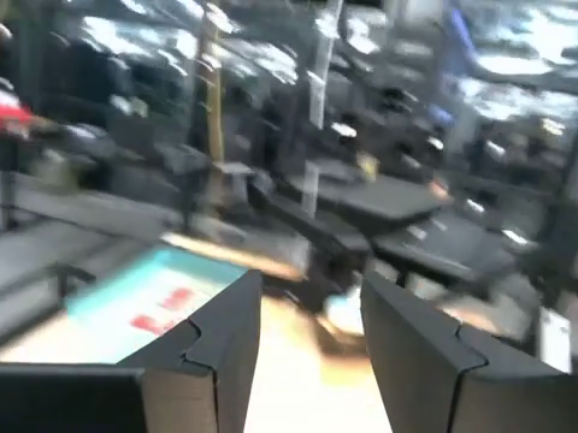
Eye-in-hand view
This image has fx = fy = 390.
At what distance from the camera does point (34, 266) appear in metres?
2.29 meters.
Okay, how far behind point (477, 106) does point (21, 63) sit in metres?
0.80 meters.
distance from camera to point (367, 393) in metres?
0.54 meters.
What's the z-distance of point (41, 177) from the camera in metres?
3.60 meters.
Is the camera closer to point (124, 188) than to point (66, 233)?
No.
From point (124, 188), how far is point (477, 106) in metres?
3.18 meters.
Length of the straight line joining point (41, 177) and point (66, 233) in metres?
1.16 meters.
